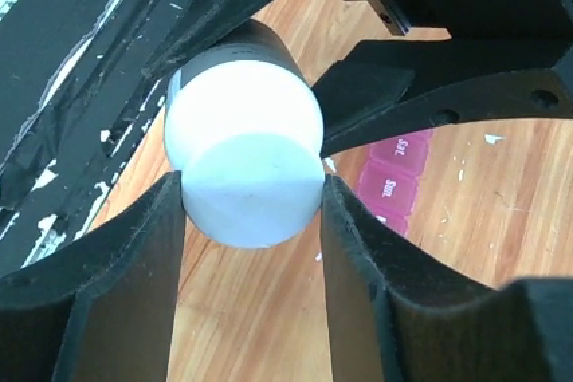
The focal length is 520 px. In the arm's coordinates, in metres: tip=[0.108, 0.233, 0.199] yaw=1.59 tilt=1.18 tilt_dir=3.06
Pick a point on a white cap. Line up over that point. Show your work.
White cap: at (243, 125)
Spot straight below the gripper: (253, 189)
Offset right in the image ≈ -0.007 m
Offset up in the image ≈ 0.014 m
Image right, in the arm's axes = (cos(yaw), sin(yaw)) = (cos(1.59), sin(1.59)) = (-0.019, 1.000)
Image up, in the arm's axes = (-sin(yaw), cos(yaw)) = (-1.000, -0.019)
Move = offset right × image right + offset up × image up = -0.007 × (-0.019, 1.000) + 0.014 × (-1.000, -0.019) = (-0.014, -0.007) m
Target = tip + move = (0.108, 0.233) + (-0.014, -0.007) = (0.094, 0.226) m
Length of the move = √((-0.014)² + (-0.007)²) = 0.016 m
Lined up before the move (within 0.02 m)? 0.016 < 0.02, so yes
